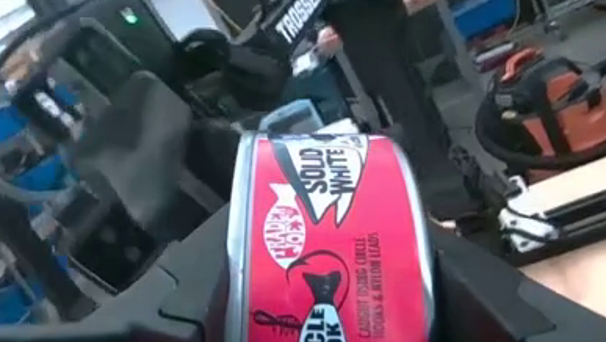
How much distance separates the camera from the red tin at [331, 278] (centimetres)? 8 centimetres
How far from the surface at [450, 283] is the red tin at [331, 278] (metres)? 0.02 metres
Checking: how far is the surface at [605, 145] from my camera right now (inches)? 75 inches
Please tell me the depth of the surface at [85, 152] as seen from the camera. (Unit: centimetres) 24 centimetres
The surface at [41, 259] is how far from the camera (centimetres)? 72 centimetres
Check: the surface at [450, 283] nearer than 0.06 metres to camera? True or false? false
